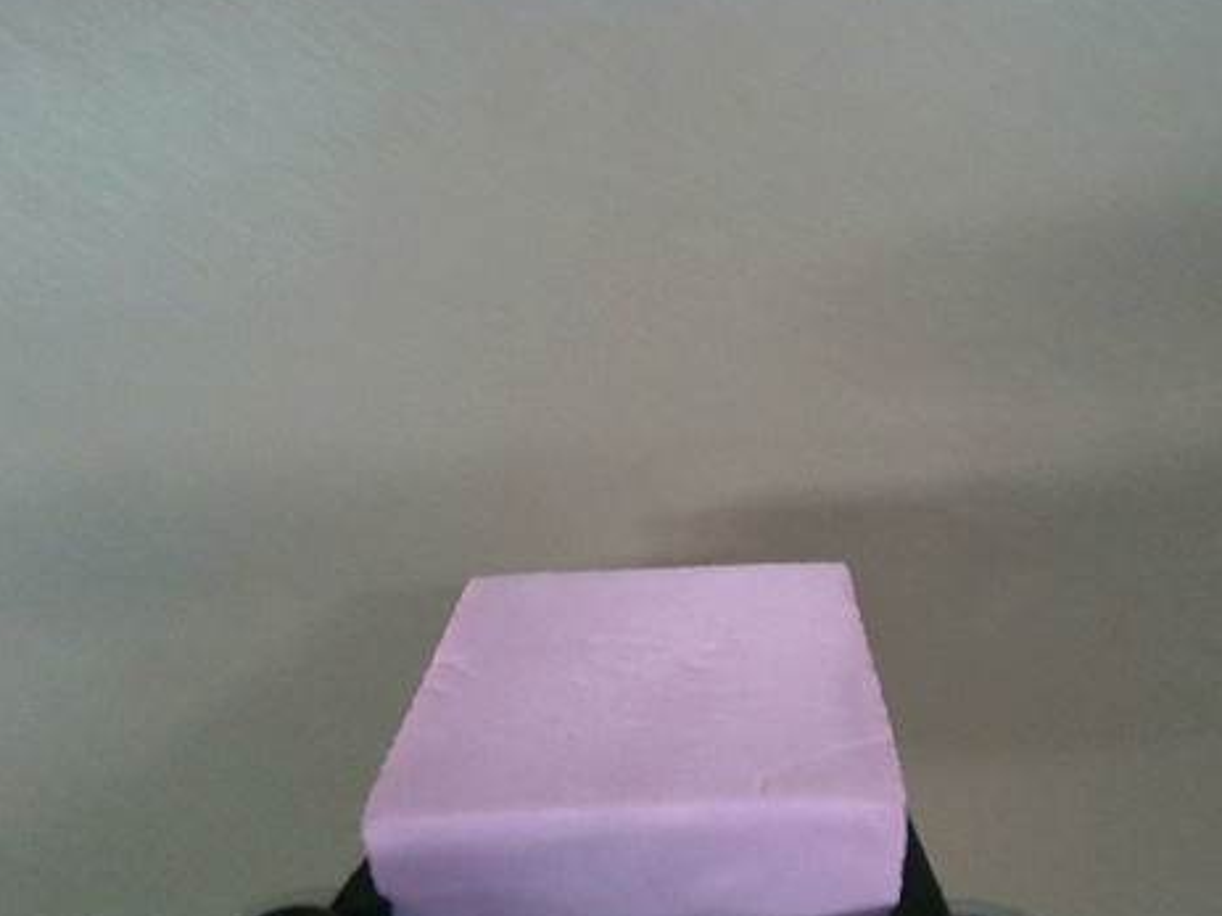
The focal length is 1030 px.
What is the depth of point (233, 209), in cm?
20.6
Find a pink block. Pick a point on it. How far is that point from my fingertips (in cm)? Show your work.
Where the fingertips would meet: at (659, 868), depth: about 16.4 cm
Pink block: at (637, 811), depth: about 11.4 cm
Ahead = object depth - fingertip depth = 11.4 - 16.4 = -5.0 cm
Right of the fingertips: about 0.1 cm
Down from the fingertips: about -2.5 cm
Total distance = sqrt(ahead^2 + right^2 + down^2) = sqrt((-5.0)^2 + 0.1^2 + (-2.5)^2) = 5.6 cm
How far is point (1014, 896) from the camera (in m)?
0.26
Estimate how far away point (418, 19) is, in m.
0.20
